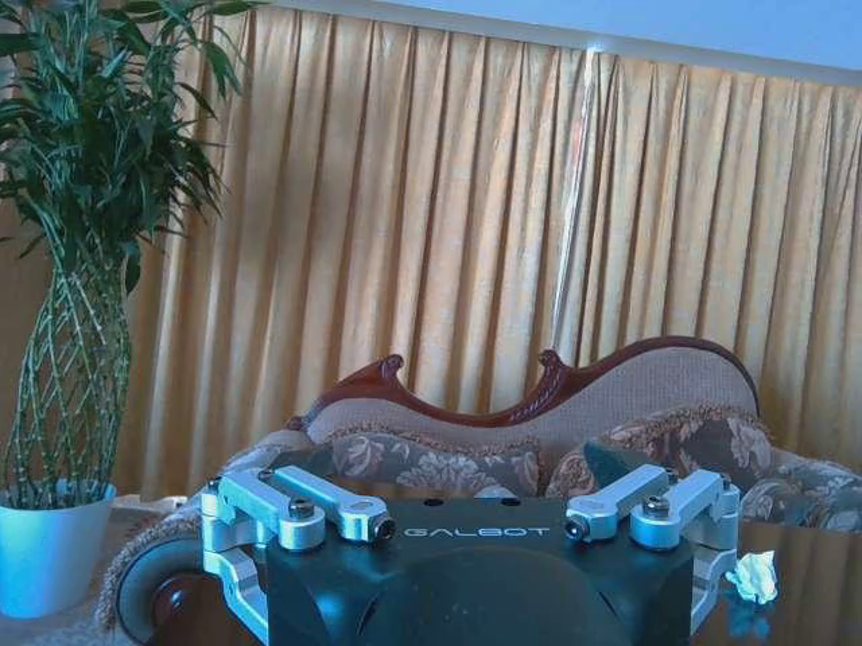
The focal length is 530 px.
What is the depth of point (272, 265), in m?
2.40
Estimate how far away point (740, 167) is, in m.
2.51
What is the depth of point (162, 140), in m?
1.68
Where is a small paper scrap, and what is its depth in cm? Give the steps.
Pixel: (756, 579)
Edges: (731, 581), (776, 576)
Size in pixels = √((776 − 731)² + (581 − 576)²) = 45 px
True size ≈ 4.1 cm
Distance = focal length × true size ÷ size in pixels = 530 × 4.1 ÷ 45 = 48.3 cm
